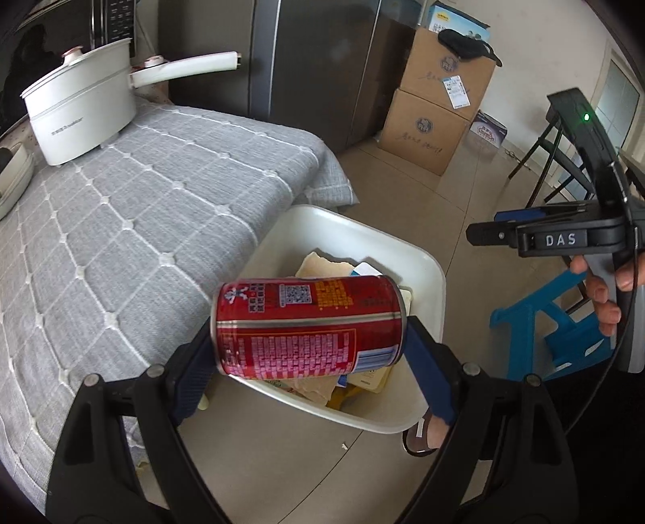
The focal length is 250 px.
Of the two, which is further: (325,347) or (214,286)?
(214,286)

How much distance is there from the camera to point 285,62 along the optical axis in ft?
1.275

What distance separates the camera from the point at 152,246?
18.3 centimetres

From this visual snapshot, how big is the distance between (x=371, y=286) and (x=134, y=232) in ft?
0.695

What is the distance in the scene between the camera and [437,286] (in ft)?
0.884

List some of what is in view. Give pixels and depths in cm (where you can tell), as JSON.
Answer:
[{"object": "counter", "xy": [141, 226], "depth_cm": 19.5}, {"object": "white pot", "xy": [81, 117]}, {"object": "white bin", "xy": [435, 278], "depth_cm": 27.8}, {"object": "red can", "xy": [308, 323], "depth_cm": 9.6}]

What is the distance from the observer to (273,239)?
0.914 feet

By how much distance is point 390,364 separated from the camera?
106 millimetres

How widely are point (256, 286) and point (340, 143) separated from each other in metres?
0.826

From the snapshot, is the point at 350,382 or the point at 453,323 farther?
the point at 453,323

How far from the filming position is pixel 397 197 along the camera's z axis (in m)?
0.794

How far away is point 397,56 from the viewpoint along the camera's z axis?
730 millimetres

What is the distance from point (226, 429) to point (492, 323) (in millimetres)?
686

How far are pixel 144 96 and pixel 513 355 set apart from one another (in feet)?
3.841

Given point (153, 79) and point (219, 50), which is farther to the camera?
point (219, 50)

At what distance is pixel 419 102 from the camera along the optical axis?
777mm

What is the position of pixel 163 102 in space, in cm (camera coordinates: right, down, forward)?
(-39.4, -40.1, 47.6)

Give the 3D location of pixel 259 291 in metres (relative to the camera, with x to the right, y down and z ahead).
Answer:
(-0.023, 0.016, 0.104)
